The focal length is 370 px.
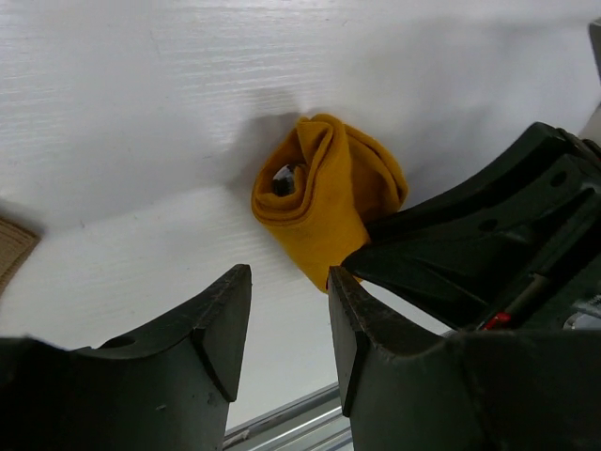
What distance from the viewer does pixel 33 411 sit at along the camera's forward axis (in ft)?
0.116

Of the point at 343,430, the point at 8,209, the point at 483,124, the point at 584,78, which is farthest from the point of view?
the point at 343,430

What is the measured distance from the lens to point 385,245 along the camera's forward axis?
19.9 centimetres

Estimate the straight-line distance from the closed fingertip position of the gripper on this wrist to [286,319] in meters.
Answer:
0.115

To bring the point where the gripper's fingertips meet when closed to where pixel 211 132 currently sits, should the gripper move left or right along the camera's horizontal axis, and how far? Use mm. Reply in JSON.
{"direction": "left", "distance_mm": 38}

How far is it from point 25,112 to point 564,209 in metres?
0.223

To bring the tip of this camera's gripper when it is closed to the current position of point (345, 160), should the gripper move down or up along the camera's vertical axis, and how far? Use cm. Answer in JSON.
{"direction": "up", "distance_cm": 4.9}

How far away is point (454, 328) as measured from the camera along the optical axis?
20.2 centimetres

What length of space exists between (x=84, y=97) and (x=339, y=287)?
4.94 inches

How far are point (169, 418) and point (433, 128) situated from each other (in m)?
0.228

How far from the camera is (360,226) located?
0.201 m

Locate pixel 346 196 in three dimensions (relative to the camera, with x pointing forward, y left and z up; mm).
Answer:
(181, -22, 17)

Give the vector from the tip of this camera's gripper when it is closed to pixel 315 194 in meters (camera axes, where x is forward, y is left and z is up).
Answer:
(0.013, -0.011, 0.032)

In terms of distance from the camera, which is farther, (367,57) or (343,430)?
(343,430)

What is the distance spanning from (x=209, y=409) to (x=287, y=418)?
255 mm

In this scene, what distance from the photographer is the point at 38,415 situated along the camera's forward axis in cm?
3.6

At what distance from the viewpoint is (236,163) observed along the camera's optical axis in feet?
0.615

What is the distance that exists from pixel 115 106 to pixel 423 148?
0.596ft

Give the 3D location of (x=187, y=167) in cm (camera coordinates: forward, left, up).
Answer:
(17.7, 5.6, 3.0)

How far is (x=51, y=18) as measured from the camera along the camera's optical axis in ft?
0.428

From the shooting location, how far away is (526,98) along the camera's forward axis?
0.267 meters

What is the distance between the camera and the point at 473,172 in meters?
0.277

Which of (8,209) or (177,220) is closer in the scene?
(8,209)

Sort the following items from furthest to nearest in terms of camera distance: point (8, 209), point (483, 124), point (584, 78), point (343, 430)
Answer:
point (343, 430) > point (584, 78) > point (483, 124) > point (8, 209)

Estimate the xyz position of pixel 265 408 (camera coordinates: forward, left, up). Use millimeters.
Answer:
(289, 30, -140)

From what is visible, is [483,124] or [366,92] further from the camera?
[483,124]

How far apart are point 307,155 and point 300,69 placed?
0.159 ft
